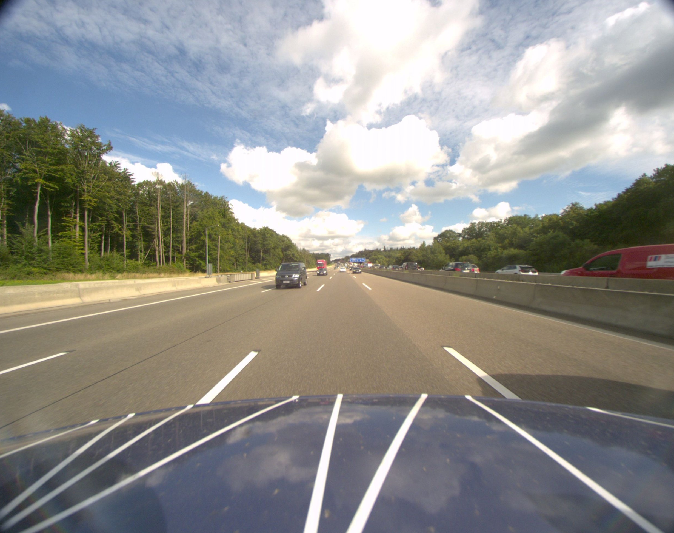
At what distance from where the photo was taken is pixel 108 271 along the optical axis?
1528 inches

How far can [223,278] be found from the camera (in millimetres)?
27075

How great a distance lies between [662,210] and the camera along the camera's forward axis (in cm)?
3338

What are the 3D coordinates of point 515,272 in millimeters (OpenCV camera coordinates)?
(17141, 551, 23667)

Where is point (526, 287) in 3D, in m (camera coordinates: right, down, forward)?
(6.50, 0.72, 8.43)

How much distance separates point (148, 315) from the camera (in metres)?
9.65

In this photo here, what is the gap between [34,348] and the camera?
5.82 m

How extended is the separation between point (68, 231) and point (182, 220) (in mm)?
28464

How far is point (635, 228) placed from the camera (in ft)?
122

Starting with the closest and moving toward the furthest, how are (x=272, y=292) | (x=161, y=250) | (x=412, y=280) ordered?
(x=272, y=292) → (x=412, y=280) → (x=161, y=250)

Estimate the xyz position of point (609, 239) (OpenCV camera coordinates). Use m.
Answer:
(47.79, -4.66, 43.10)

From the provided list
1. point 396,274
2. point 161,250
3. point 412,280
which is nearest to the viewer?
point 412,280

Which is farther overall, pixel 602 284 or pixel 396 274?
pixel 396 274

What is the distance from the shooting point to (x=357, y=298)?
1285cm

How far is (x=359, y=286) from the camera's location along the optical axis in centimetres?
2037

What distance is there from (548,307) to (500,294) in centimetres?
229

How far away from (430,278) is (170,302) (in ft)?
53.6

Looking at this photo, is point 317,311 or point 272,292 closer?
point 317,311

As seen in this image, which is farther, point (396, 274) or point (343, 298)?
point (396, 274)

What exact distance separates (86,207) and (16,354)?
61.5 meters

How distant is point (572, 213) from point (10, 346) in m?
68.5

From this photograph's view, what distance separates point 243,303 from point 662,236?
56.9 meters

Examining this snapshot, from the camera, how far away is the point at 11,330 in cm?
770
